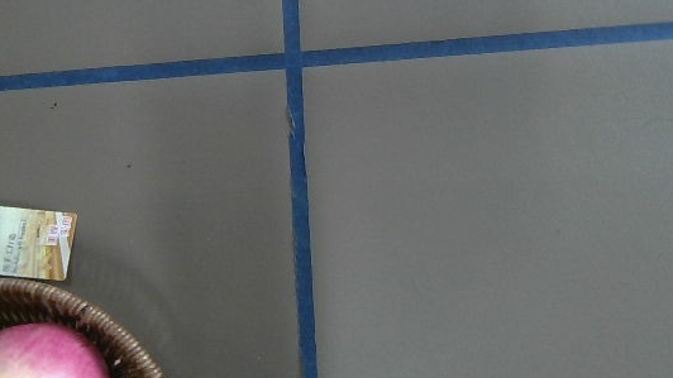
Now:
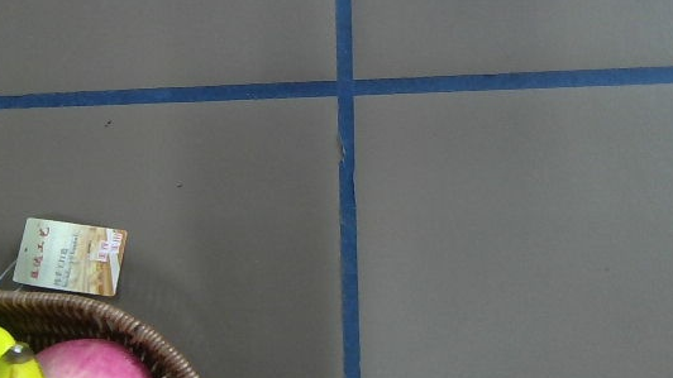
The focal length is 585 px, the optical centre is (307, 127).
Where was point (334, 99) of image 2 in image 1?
[282, 71]
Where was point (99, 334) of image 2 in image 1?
[50, 318]
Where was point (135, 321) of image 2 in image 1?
[83, 303]
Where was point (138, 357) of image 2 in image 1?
[90, 340]
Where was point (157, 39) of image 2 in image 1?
[101, 17]
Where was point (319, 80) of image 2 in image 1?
[266, 53]
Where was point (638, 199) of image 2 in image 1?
[588, 160]
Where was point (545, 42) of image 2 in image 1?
[492, 6]
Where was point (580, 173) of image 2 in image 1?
[529, 137]
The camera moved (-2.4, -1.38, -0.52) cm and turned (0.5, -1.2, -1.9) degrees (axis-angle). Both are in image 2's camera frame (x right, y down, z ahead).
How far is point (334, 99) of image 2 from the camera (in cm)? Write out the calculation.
Match in image 1: (282, 71)
Lens distortion: small
Without the rotation = (282, 71) rotated by (-0.5, 1.2, 1.9) degrees = (296, 76)
Disparity in x = 296 - 334 = -38 px
Pixels from centre = 296 - 307 = -11 px
Depth = (focal length × move right - pixels from centre × move ahead) / disparity = (585 × (-2.4) - (-11) × (-0.52)) / (-38) = (-1404 - 5.72) / (-38) = -1409.72 / (-38) = 37.1 cm
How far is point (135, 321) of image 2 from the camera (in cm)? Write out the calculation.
Match in image 1: (83, 303)
Lens distortion: small
Without the rotation = (83, 303) rotated by (-0.5, 1.2, 1.9) degrees = (91, 300)
Disparity in x = 91 - 135 = -44 px
Pixels from centre = 91 - 307 = -216 px
Depth = (focal length × move right - pixels from centre × move ahead) / disparity = (585 × (-2.4) - (-216) × (-0.52)) / (-44) = (-1404 - 112.32) / (-44) = -1516.32 / (-44) = 34.5 cm
